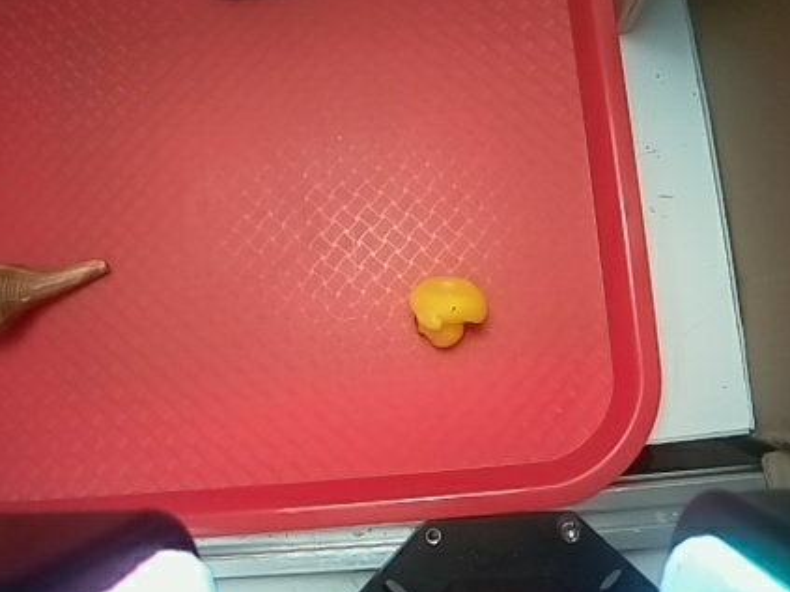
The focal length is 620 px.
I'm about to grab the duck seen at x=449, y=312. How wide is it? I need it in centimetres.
3.4 cm, roughly.

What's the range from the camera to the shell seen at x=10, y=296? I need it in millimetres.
Approximately 286 mm.

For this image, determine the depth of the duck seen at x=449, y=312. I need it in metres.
Depth: 0.281 m.

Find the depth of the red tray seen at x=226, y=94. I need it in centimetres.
It's 30.7 cm away.

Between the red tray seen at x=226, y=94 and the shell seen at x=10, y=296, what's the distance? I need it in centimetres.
14.4 cm or so.

